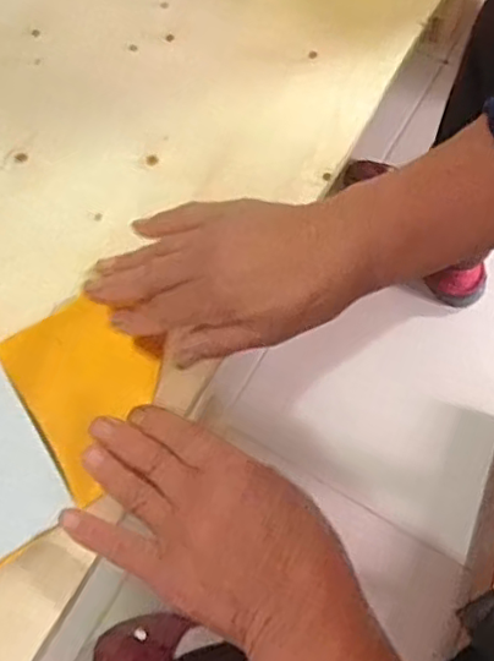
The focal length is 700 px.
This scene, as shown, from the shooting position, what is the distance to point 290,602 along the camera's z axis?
327 mm

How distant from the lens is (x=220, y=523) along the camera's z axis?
0.354 metres

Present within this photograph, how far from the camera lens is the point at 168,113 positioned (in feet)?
1.629

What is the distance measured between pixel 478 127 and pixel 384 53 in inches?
7.73

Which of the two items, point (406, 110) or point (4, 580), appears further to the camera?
point (406, 110)

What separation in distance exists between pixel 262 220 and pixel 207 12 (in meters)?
0.235

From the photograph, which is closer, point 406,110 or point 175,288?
point 175,288

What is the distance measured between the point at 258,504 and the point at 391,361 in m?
0.486

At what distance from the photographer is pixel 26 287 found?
46.8cm

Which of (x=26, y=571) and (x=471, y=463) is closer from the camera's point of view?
(x=26, y=571)

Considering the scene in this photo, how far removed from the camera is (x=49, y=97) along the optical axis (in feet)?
1.684

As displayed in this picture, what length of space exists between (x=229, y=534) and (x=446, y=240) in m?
0.176

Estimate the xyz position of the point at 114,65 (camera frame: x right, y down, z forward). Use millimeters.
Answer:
(-100, -200, 517)

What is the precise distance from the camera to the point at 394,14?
504 mm

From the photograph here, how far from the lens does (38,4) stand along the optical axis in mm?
542

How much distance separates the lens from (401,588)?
76.2 centimetres

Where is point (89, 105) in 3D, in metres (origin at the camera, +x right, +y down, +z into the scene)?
(-0.115, -0.165, 0.508)

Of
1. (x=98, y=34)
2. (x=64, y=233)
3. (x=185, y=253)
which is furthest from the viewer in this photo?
(x=98, y=34)

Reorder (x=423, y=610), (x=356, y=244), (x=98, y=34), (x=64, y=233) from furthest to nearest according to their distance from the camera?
(x=423, y=610) → (x=98, y=34) → (x=64, y=233) → (x=356, y=244)

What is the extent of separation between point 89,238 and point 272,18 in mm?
217

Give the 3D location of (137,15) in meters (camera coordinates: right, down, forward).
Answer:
(-0.086, -0.246, 0.530)

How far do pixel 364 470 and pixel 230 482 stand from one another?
18.70 inches

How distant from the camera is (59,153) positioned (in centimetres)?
49.6
